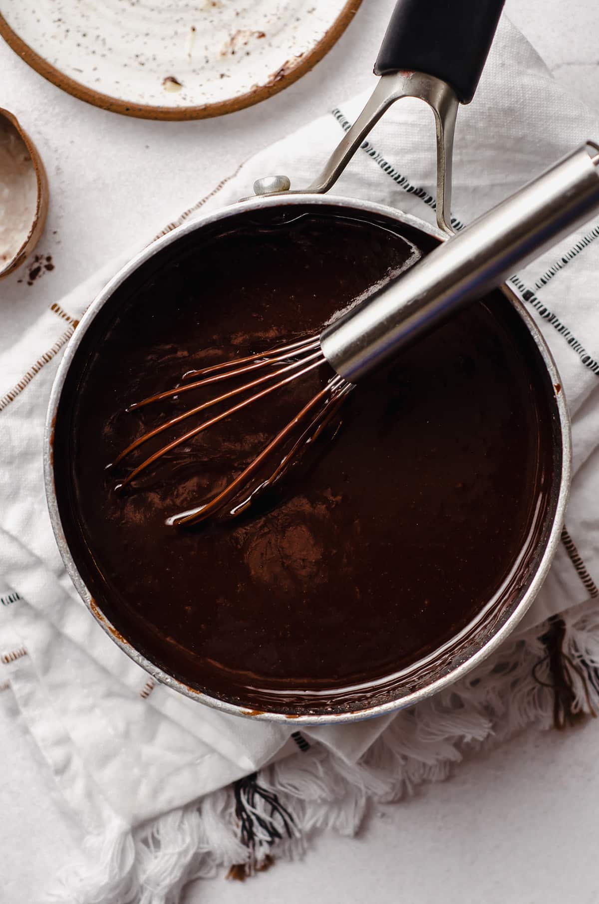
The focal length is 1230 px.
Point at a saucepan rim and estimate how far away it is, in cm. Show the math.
Position in the image: (246, 710)
Opposite edges: (134, 258), (463, 673)
Size in pixels = sqrt((463 - 134)^2 + (673 - 258)^2) = 530 px
Actual size ≈ 18.0 cm
Depth = focal length * actual size / size in pixels = 1230 * 18.0 / 530 = 41.8 cm
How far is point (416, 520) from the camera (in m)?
0.43
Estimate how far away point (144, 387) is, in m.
0.43
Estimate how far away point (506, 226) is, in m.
0.36
